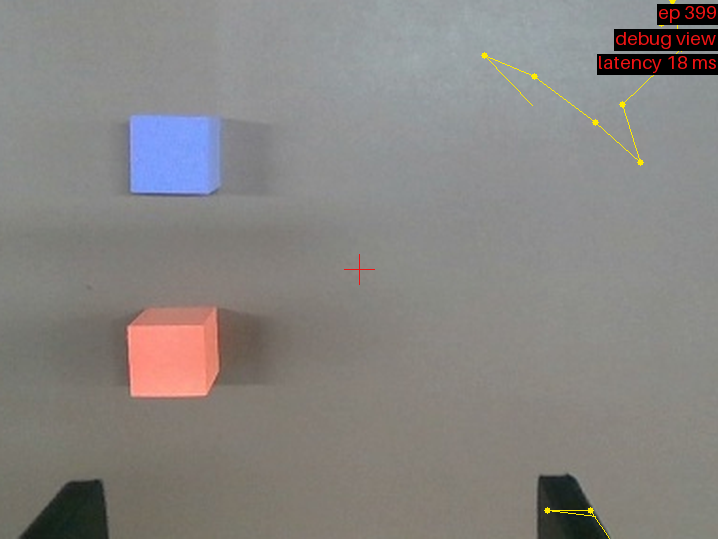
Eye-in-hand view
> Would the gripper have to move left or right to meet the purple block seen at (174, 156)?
left
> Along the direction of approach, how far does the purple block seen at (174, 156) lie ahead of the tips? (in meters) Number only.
0.42
